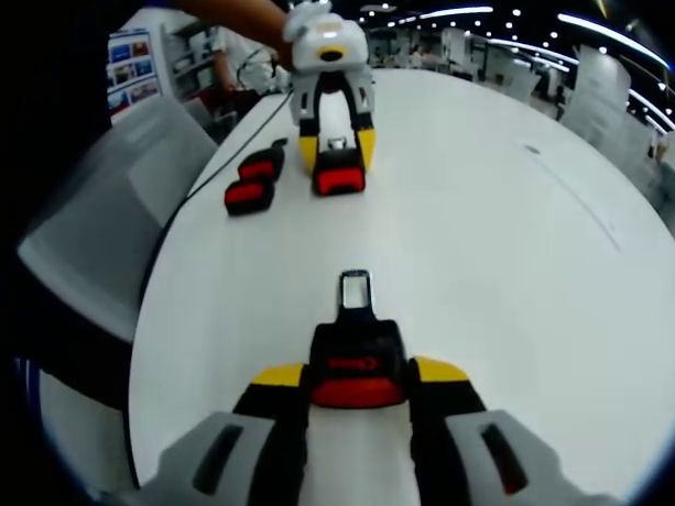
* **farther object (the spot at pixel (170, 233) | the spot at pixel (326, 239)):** spot at pixel (170, 233)
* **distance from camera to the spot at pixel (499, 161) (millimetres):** 258
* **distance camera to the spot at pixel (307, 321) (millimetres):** 147
